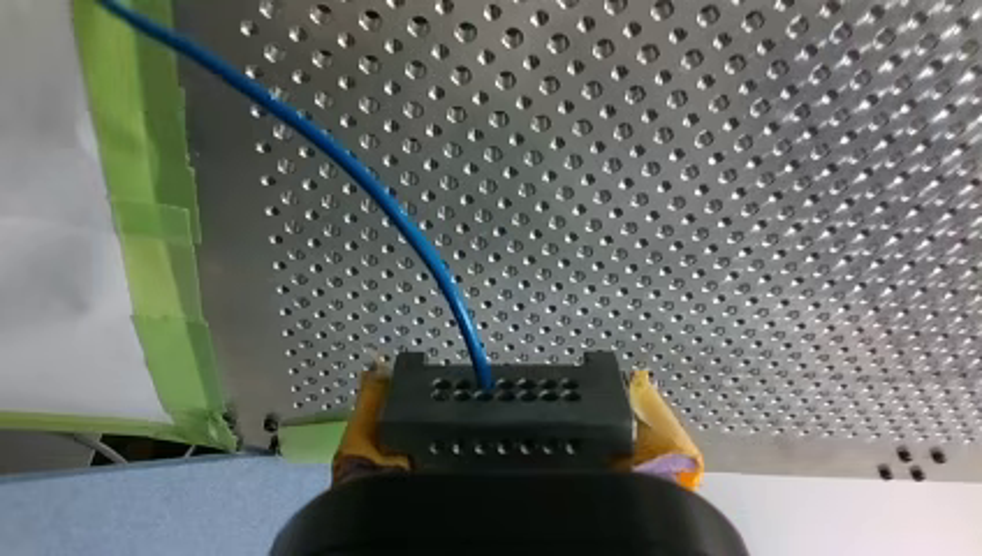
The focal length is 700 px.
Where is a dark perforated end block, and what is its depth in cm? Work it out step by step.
Pixel: (550, 422)
Endpoints: (383, 411), (631, 411)
Size in the image = 631 - 383 = 248 px
Physical size ~ 4.0 cm
Distance = focal length * physical size / size in the image = 700 * 4.0 / 248 = 11.3 cm
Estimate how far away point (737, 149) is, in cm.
34.5
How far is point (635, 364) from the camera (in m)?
0.47
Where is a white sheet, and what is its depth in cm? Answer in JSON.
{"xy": [72, 367], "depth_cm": 46.0}
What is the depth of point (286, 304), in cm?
41.7
